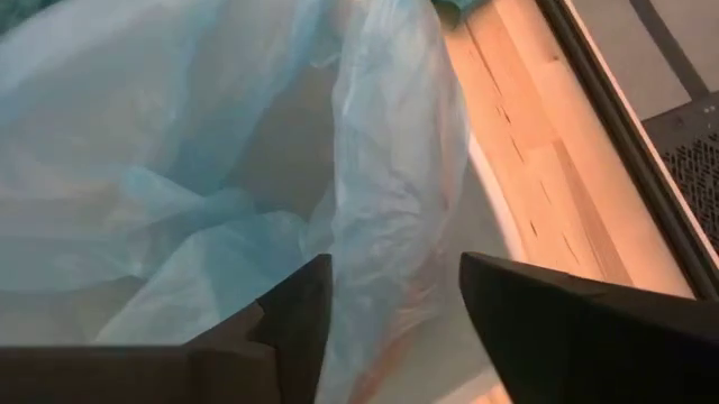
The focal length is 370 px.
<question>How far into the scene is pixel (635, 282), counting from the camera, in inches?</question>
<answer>Pixel (635, 282) sits about 14.8in away.</answer>
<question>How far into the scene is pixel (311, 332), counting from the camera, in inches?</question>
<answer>Pixel (311, 332) sits about 3.3in away.</answer>
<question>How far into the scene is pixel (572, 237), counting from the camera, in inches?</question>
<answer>Pixel (572, 237) sits about 15.5in away.</answer>
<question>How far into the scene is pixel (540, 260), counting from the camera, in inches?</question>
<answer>Pixel (540, 260) sits about 15.2in away.</answer>
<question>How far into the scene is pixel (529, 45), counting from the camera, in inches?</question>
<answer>Pixel (529, 45) sits about 18.2in away.</answer>
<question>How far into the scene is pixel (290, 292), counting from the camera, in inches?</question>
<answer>Pixel (290, 292) sits about 3.2in away.</answer>
